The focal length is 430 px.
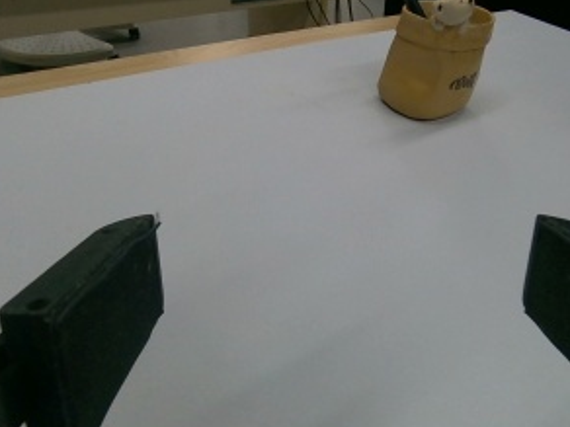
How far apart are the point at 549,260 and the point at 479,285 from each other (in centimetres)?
14.7

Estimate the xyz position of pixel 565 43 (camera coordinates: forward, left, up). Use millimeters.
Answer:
(521, -356, 216)

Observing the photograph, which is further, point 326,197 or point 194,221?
point 326,197

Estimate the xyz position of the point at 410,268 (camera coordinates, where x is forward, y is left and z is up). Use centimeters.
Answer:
(23.1, -6.9, -3.0)

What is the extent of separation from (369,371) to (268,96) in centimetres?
26.2

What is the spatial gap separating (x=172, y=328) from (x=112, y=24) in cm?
140.3

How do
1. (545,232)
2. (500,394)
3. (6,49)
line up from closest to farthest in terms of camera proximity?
(545,232) < (500,394) < (6,49)

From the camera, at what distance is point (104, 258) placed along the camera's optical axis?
0.249 ft

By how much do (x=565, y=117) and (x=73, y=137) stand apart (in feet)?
1.345

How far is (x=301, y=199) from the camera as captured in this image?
10.66 inches

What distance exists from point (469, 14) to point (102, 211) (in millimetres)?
280

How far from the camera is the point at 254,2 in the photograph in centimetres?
151.3

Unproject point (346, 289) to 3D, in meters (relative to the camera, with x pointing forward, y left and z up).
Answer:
(0.218, -0.032, -0.039)

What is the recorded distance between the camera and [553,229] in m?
0.085

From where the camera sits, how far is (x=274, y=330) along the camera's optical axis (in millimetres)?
199

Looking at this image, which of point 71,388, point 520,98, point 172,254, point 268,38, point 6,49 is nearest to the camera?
point 71,388

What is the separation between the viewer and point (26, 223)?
245mm

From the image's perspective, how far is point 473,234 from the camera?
0.826 feet

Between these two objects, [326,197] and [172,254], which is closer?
[172,254]

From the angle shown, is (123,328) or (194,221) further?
(194,221)

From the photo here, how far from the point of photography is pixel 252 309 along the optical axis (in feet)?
0.679

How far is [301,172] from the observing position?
292 mm

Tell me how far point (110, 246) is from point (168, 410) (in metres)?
0.115
